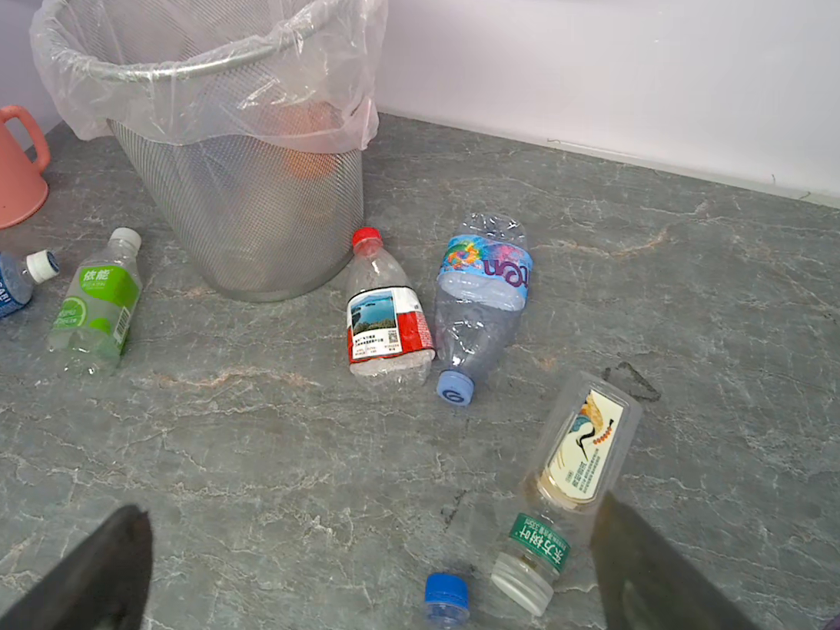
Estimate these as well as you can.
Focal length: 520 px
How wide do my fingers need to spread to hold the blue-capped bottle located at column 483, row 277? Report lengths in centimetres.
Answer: 8.3 centimetres
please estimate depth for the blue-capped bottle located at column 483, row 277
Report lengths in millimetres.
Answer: 507 millimetres
